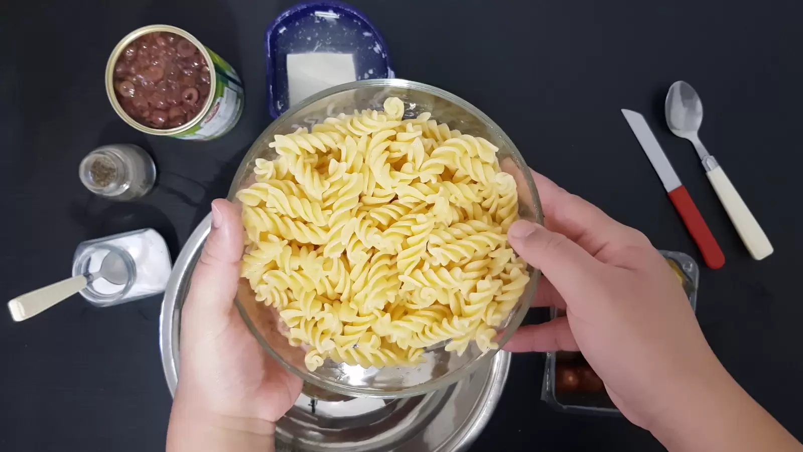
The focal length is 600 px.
Before I do anything, I need to know how wide the glass bowl seen at [435, 356] is. (in meters) 0.222 m
how long is the metal spoon seen at [722, 186]
(in meters) 0.170 m
Could you tell me how long the stainless steel pot is in the real world (meters)? 0.275 m
